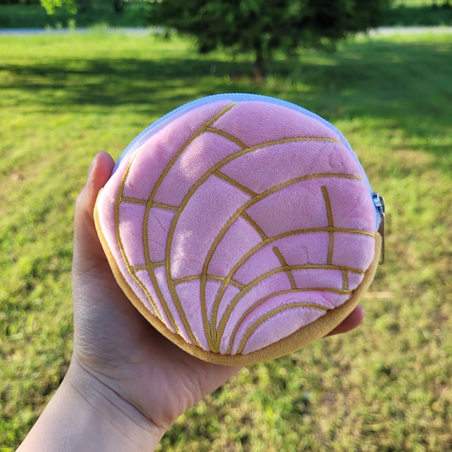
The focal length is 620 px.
1. What's the as-the-crow-flies distance from the spot at pixel <268, 339> to the plush coin purse at <242, 227>? In centimeters, please. Number only.
5.0
2. What's the depth of the spot at pixel <107, 282> in this frame? In centimeters, please. Number only.
31.1
3. Depth to the plush coin purse at <242, 227>, please. In centimeters, please. Number only.
27.4
4. Compute the norm of the vector from the spot at pixel <211, 292> to the spot at pixel <107, 282>. In centimeters, please. Number only.
6.5
5. Need depth of the spot at pixel <211, 292> from the camera. In centimeters, please. Number only.
27.3
